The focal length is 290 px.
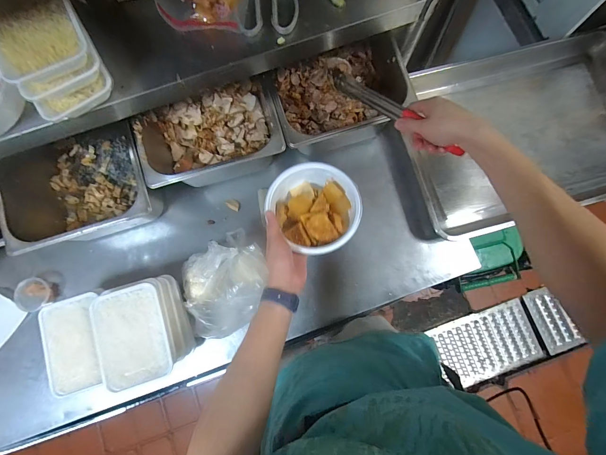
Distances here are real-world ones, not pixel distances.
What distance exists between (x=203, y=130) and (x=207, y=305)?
38.1 cm

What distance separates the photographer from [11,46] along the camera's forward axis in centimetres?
39.2

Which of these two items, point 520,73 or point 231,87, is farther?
point 520,73

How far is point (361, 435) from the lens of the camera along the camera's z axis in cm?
31.1

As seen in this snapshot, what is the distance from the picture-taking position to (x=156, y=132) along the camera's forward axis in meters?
0.613

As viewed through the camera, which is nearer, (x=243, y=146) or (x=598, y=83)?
(x=243, y=146)

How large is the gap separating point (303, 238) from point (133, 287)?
0.325 metres

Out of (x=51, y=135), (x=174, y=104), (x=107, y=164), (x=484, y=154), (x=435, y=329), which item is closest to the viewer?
(x=484, y=154)

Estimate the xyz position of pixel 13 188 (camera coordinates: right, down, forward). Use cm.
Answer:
(-56.6, -7.6, 57.5)

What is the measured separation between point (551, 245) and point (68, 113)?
670 mm

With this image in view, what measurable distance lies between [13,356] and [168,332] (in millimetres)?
422

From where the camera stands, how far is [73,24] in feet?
1.294

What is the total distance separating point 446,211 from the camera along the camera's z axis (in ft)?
2.236

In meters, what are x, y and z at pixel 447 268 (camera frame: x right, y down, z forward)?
(0.322, 0.091, 0.657)

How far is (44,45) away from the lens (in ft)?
1.283

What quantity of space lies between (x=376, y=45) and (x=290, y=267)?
0.521 m

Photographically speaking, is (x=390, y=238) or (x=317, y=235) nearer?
(x=317, y=235)

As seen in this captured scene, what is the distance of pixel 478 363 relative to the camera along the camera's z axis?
4.607ft

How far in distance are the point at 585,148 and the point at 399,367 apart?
71.4 centimetres

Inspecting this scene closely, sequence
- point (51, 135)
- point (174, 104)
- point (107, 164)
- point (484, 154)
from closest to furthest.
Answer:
point (484, 154) → point (51, 135) → point (174, 104) → point (107, 164)

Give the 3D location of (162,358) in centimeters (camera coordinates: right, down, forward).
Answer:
(-24.5, 22.9, 51.3)

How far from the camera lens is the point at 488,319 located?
1430 millimetres

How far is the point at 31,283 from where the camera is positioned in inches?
25.40
